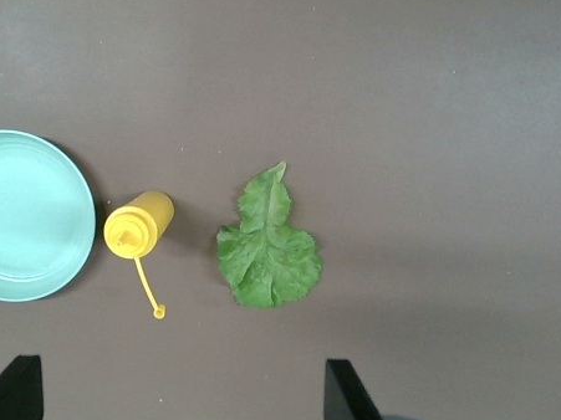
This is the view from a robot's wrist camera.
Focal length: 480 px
Sighting down the gripper, is the leaf located at x=270, y=261 within 4 cm of that line? Reply YES or NO.
NO.
Sighting down the gripper, is the yellow squeeze bottle located at x=137, y=224 within 3 cm of that line? Reply YES or NO.
NO.
Would the gripper still be short of the leaf located at x=270, y=261 after advancing 60 cm in the direction it points? Reply YES or NO.
NO.
